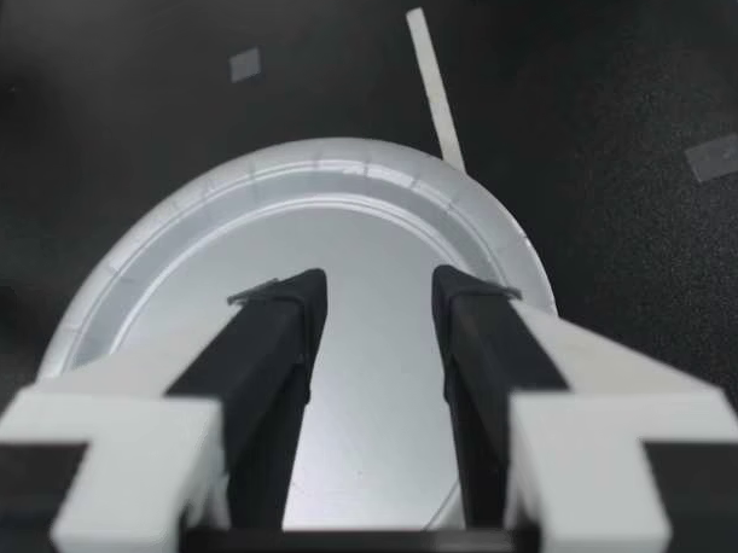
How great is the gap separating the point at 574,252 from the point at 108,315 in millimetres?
231

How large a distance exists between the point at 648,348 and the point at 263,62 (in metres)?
0.28

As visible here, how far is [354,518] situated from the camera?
0.990ft

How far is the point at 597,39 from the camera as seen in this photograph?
1.253 ft

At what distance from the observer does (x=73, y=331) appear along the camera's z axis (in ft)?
1.27

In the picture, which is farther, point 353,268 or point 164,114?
point 164,114

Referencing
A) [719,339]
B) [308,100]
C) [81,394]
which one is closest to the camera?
[81,394]

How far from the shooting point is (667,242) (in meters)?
0.32

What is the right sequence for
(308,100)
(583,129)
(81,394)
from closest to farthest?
(81,394)
(583,129)
(308,100)

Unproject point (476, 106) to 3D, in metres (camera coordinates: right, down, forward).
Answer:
(0.054, -0.085, 0.387)

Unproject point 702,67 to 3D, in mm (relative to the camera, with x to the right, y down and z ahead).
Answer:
(152, -96, 354)

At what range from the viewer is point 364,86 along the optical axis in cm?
42.0

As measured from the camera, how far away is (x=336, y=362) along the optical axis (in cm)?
34.0

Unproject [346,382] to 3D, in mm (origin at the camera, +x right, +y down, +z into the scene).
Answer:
(-10, 46, 334)

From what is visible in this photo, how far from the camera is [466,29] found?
41.5cm

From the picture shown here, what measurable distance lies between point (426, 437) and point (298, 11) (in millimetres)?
287

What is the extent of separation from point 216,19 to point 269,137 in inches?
4.80

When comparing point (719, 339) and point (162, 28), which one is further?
point (162, 28)

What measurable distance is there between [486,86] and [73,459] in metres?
0.36

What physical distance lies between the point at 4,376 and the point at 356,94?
24.3 cm

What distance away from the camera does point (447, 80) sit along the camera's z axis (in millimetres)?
402

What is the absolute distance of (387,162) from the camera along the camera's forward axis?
0.38 metres

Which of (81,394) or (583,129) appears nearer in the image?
(81,394)
